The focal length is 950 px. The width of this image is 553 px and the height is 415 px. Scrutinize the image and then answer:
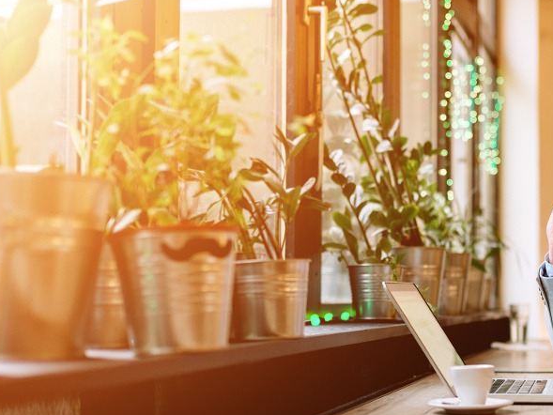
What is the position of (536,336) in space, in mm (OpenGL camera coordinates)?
(1558, -777, -5562)

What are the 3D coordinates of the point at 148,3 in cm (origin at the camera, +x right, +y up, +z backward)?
(-21, 33, -160)

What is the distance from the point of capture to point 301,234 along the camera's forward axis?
7.28 feet

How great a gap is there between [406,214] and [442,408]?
803 mm

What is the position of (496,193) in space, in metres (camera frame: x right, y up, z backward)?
(1.38, 0.09, -5.85)

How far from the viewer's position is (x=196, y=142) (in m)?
1.34

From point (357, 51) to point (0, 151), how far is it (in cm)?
184

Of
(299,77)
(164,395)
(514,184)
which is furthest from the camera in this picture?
(514,184)

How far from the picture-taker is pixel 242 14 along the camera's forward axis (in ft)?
6.83

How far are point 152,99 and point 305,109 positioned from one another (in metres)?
0.89

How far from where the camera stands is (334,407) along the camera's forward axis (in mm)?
1933

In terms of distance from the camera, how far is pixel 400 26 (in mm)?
3296

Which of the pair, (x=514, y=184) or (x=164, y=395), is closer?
(x=164, y=395)

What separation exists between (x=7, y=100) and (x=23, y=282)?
0.77 feet

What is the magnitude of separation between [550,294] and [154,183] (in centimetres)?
138

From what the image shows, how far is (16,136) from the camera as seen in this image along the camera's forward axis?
53.1 inches

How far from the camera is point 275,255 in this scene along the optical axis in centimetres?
177

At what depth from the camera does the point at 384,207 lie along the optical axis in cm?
258

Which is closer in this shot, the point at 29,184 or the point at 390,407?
the point at 29,184

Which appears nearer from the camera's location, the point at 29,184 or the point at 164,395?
the point at 29,184

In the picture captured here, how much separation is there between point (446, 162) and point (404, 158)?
4.26 ft

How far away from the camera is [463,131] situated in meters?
4.72

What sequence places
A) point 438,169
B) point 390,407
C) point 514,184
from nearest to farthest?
point 390,407
point 438,169
point 514,184
